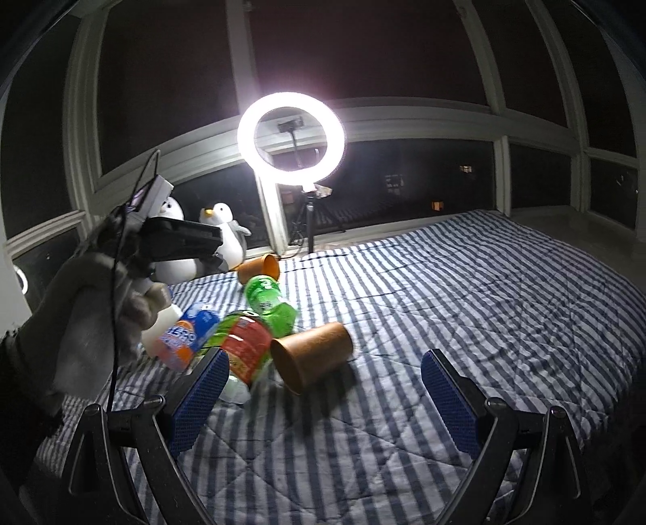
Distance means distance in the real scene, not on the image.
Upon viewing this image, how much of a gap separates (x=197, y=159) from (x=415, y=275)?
0.671m

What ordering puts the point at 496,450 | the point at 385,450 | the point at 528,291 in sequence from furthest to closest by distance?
the point at 528,291
the point at 385,450
the point at 496,450

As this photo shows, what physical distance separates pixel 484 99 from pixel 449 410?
41.66 inches

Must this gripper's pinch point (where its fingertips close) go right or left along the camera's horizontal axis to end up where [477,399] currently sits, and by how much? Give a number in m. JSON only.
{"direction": "right", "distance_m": 0.053}

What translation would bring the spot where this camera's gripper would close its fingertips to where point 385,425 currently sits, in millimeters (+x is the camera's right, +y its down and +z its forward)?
(60, 108, 84)

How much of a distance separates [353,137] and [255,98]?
1.035 ft

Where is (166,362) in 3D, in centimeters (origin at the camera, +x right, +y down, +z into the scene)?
(-24.8, 13.0, 32.3)

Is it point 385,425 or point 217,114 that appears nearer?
point 385,425

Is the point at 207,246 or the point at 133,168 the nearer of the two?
the point at 207,246

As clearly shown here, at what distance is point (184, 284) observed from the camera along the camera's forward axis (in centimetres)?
64.0

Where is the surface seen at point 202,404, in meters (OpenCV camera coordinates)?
(-0.048, 0.049, 0.082)

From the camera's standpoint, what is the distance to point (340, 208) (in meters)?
0.779

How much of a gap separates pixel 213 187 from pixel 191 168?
10.2 cm

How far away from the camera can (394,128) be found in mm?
627

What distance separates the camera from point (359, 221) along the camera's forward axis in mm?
804

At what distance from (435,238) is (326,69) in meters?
0.603

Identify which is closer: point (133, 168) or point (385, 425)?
point (385, 425)

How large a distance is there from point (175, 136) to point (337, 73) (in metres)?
0.538

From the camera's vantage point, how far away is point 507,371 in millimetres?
223

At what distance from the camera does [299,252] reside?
0.708 meters

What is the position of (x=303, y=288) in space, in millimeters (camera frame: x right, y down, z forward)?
(-41, 18, 507)

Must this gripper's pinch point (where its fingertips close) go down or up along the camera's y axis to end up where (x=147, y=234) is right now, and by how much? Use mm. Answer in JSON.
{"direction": "up", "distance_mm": 75}

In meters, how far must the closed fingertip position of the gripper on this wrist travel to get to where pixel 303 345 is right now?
0.135

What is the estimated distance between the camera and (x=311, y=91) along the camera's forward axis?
586 mm

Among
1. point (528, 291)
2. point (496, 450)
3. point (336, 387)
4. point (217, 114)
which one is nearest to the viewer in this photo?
point (496, 450)

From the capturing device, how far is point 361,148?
69.7 centimetres

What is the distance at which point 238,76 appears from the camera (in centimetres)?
51.7
